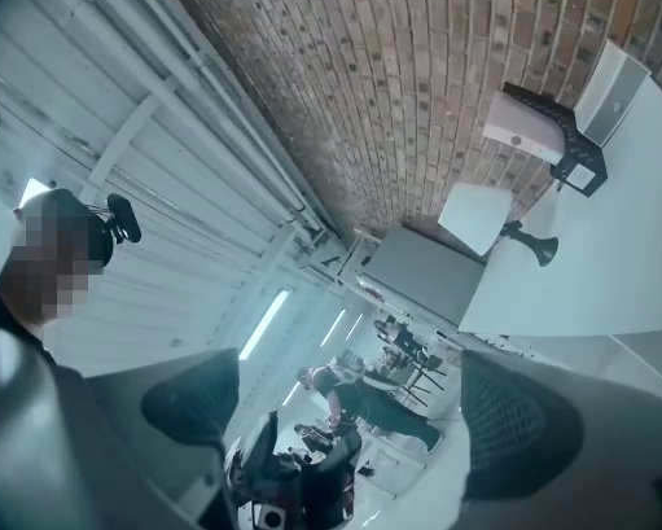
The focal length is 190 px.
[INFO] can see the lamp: yep
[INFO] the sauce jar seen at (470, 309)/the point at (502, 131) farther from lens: sauce jar not visible
